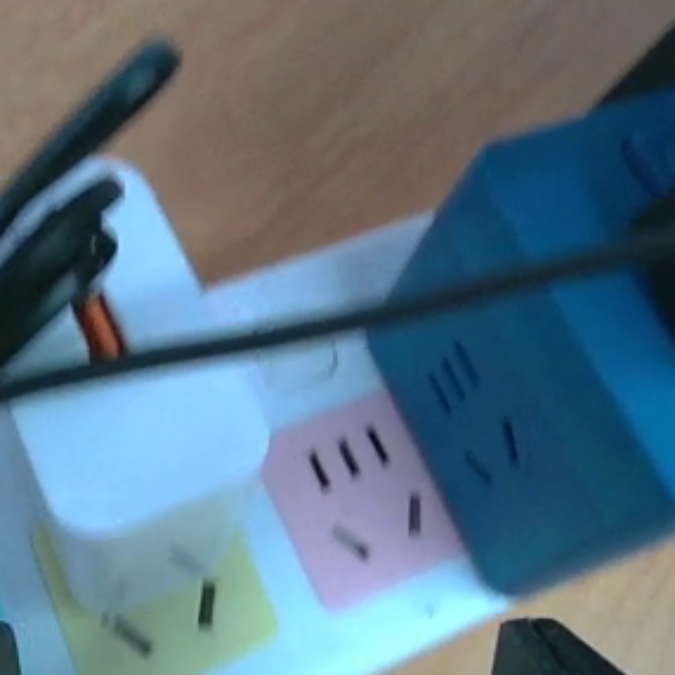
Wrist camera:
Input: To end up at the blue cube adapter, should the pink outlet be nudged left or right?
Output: right
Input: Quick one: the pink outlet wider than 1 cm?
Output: Yes.
